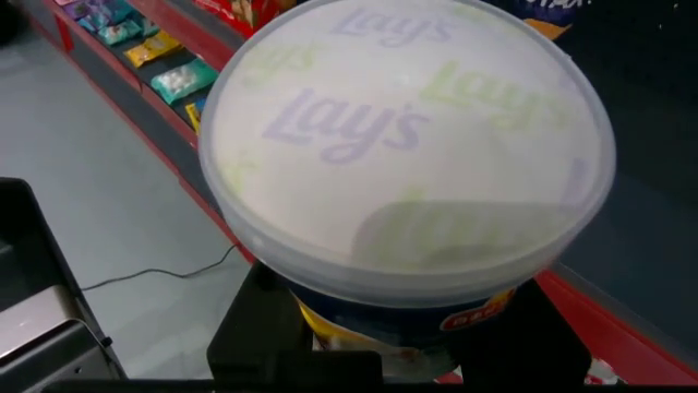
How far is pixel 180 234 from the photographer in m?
1.337

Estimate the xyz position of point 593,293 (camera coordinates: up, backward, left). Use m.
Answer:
(-0.072, -0.273, -0.187)

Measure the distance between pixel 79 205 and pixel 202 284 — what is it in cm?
64.2

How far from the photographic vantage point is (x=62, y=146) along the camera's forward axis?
1.558 metres

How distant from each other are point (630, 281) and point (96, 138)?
1875mm

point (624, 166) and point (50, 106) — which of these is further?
point (50, 106)

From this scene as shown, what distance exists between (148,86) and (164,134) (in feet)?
1.185

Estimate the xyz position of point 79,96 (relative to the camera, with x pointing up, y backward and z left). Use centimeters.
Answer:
(48.4, -170.3, 127.0)

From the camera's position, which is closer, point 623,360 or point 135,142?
point 623,360

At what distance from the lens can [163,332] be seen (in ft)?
3.860

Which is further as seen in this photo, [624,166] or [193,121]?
[193,121]

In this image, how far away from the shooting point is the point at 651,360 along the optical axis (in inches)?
10.00

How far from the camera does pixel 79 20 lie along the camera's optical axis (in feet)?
4.045

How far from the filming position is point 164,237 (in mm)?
1337

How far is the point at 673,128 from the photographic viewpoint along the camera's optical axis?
15.09 inches

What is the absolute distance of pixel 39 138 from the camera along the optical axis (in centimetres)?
158.8

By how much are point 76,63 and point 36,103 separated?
259mm
